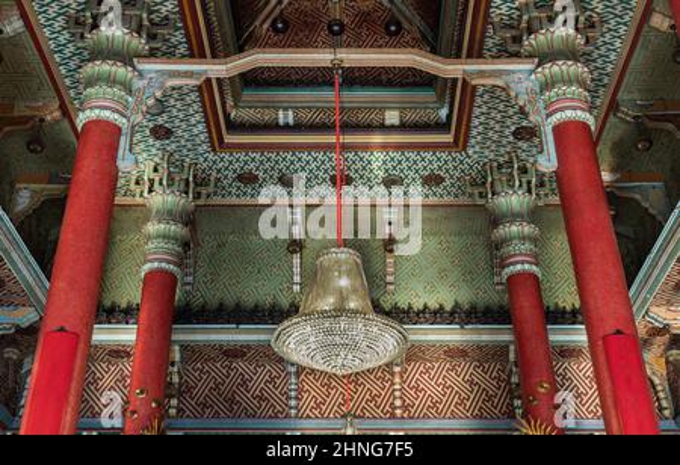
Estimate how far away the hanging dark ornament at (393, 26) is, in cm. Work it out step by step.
Endpoints: (393, 16), (393, 36)
Physical span: about 24.2 cm
Apparent span = 36 - 16 = 20 px
Focal length: about 840 px
Depth = focal length * physical span / apparent span = 840 * 24.2 / 20 = 1016.4 cm
